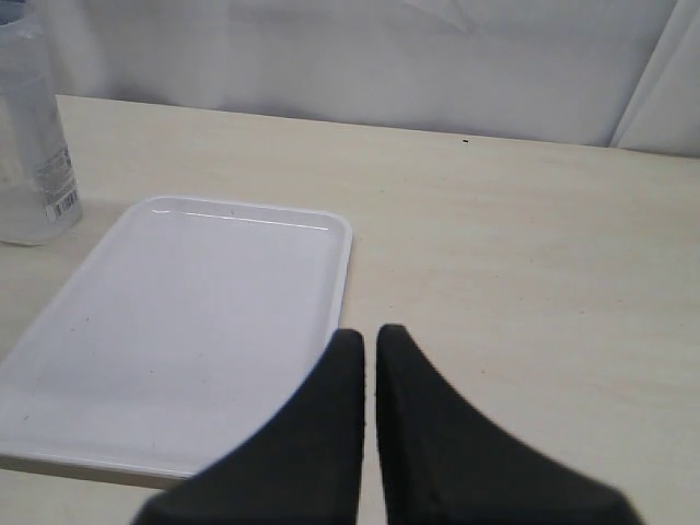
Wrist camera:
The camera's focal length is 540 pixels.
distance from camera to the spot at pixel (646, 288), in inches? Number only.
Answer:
17.3
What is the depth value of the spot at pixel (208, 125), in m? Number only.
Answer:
0.628
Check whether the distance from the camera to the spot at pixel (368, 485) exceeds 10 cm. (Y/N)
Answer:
Y
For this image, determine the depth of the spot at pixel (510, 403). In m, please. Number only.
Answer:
0.331
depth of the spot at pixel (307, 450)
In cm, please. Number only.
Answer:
6.8
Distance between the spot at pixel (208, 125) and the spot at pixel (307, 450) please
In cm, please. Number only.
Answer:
60.3
